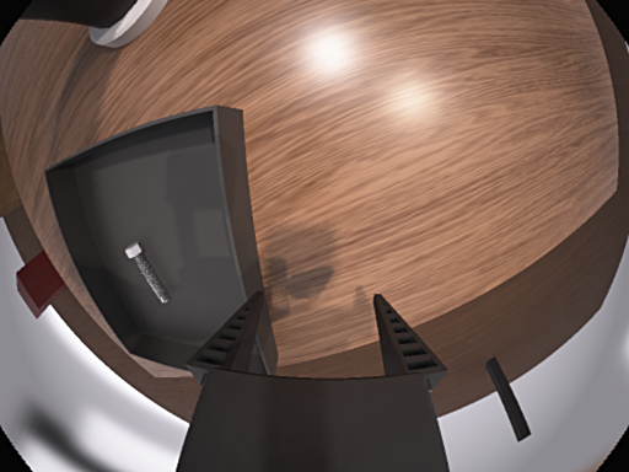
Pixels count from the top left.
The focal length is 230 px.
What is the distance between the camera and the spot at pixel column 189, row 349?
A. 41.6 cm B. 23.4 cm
B
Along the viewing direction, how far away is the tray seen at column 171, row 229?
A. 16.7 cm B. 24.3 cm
A
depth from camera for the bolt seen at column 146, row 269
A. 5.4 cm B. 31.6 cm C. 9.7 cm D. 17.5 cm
D
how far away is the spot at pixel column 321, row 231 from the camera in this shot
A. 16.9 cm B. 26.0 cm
A
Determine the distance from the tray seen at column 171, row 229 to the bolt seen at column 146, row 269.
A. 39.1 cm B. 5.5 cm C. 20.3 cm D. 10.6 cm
B
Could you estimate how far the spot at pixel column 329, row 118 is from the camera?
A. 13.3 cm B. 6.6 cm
A
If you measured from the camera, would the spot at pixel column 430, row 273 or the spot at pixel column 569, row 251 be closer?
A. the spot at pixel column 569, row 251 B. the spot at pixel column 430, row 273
B
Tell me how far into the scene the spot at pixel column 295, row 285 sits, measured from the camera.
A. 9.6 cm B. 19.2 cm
B
